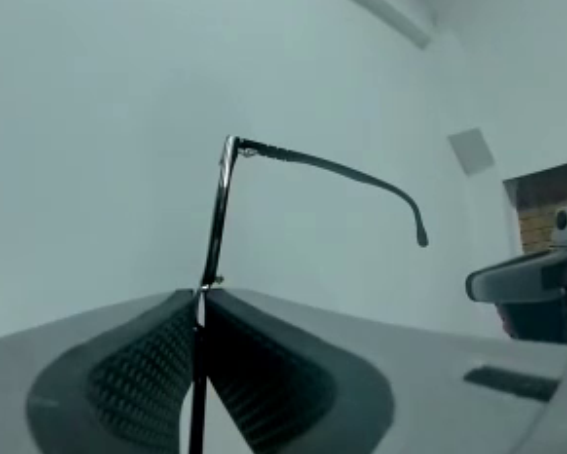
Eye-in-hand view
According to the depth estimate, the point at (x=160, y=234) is 17.6 in from the camera.
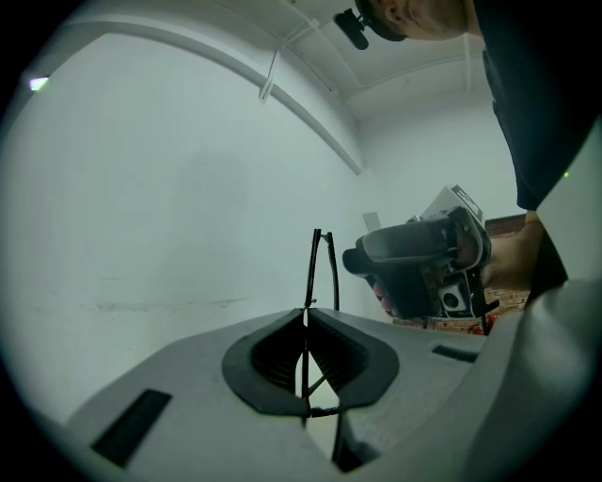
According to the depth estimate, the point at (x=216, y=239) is 15.4 in from the camera.
